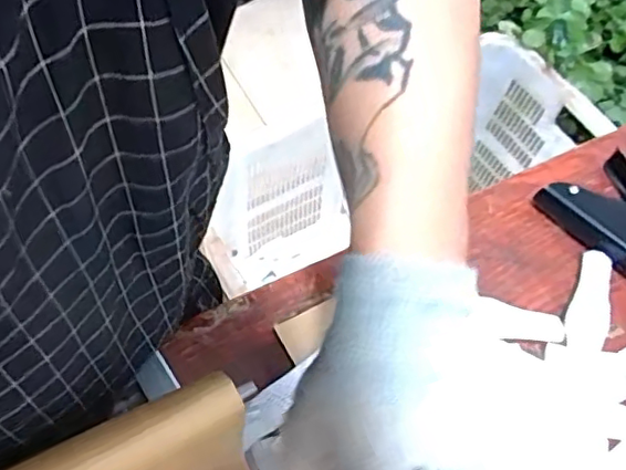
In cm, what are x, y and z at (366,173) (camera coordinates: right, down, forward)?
(2.0, -2.3, 27.1)

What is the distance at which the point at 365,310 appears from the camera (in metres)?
0.244

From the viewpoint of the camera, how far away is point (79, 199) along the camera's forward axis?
0.658ft

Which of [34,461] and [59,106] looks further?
[34,461]

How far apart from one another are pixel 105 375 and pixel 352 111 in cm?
16.1

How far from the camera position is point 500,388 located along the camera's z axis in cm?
44.5

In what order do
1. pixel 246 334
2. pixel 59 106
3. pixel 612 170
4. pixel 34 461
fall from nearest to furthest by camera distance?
pixel 59 106 → pixel 34 461 → pixel 246 334 → pixel 612 170

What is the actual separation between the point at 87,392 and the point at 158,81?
0.156 meters

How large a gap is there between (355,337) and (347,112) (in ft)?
0.336

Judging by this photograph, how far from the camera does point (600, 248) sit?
0.504m

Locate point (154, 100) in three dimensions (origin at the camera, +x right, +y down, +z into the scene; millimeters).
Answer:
(-48, -39, 191)

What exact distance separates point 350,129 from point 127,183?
0.106 metres

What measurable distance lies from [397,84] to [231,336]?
0.761ft

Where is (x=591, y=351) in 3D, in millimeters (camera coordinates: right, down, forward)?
(180, 80, 451)

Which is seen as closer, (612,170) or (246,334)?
(246,334)

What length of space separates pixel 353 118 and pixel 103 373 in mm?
157

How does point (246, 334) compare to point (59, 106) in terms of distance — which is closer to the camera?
point (59, 106)

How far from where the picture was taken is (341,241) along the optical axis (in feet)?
4.587

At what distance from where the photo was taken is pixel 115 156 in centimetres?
20.7

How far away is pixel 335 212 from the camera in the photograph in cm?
141.0

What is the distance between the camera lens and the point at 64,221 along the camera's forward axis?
0.658 feet

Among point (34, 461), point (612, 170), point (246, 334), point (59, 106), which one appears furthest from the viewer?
point (612, 170)

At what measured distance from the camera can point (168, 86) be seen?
0.628ft
